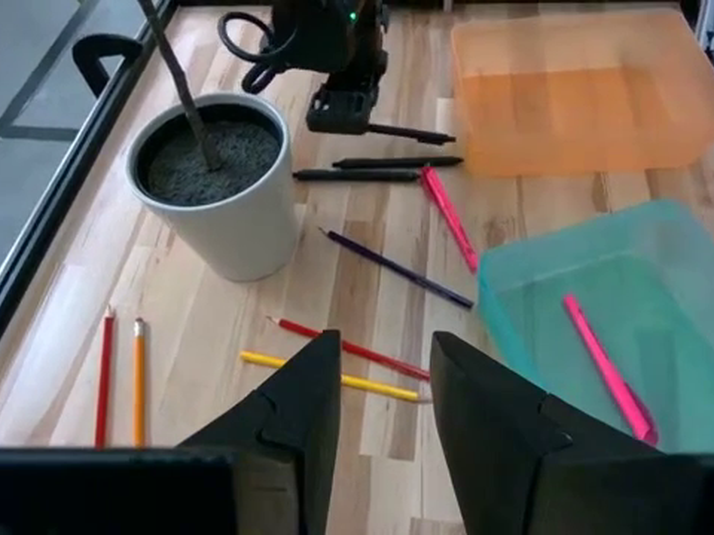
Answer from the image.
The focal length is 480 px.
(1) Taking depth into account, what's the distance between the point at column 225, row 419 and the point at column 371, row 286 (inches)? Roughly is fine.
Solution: 16 in.
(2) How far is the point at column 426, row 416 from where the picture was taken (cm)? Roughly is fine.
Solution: 40 cm.
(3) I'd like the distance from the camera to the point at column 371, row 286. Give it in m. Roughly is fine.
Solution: 0.47 m.
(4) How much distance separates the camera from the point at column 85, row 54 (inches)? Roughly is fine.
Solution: 26 in.
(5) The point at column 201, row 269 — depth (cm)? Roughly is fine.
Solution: 49 cm.
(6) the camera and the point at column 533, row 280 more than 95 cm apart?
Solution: Nope.
